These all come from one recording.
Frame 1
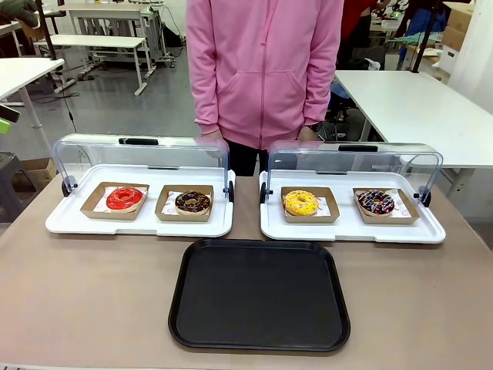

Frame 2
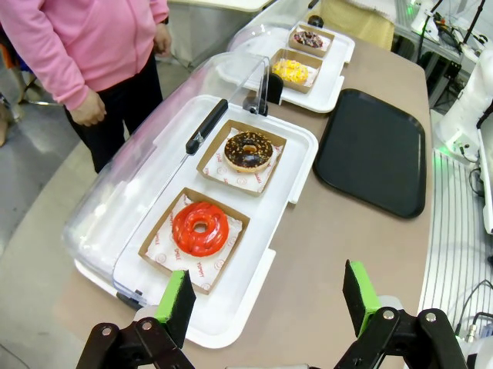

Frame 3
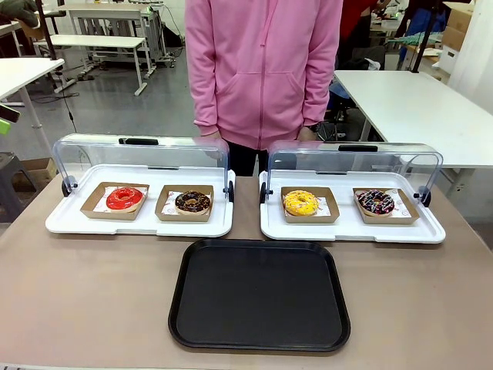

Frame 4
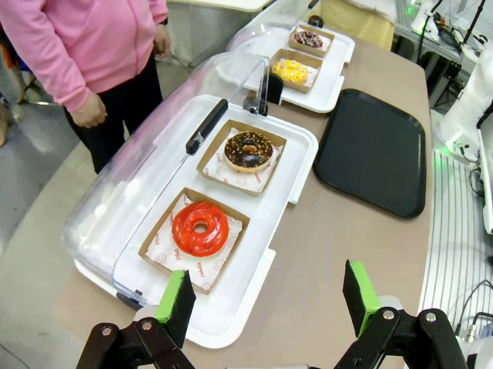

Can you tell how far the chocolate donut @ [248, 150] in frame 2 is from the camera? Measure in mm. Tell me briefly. 532 mm or so.
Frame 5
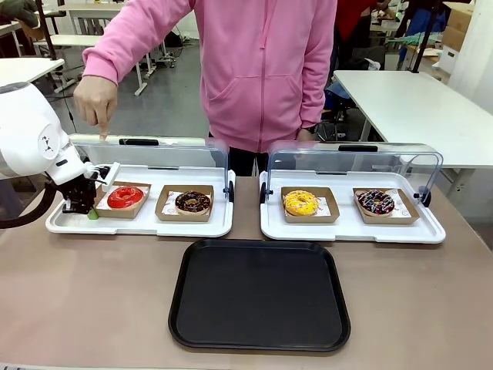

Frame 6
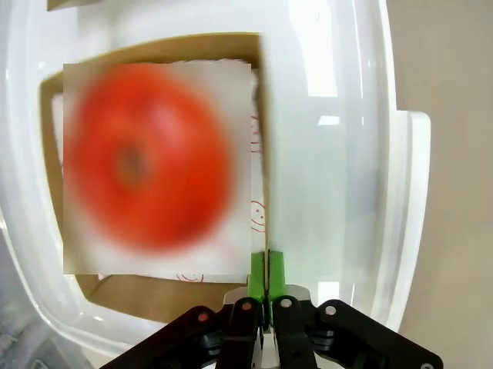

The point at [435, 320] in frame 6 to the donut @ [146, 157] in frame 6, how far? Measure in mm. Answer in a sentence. That's roughly 215 mm.
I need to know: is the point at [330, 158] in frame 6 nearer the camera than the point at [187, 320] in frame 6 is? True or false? false
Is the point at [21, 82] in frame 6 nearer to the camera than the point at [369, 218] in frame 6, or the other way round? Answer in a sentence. Pretty sure it's the point at [369, 218] in frame 6.
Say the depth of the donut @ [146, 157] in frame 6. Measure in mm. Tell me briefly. Around 120 mm.
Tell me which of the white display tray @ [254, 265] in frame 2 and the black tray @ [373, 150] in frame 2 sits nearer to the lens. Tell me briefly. The white display tray, it seems.
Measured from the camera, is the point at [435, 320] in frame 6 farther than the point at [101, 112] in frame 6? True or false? true
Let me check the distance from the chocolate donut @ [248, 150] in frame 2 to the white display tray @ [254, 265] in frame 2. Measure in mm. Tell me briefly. About 219 mm apart.
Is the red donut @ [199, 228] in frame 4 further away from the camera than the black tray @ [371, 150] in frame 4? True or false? false
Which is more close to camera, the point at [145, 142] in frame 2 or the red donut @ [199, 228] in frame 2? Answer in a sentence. That's the point at [145, 142] in frame 2.
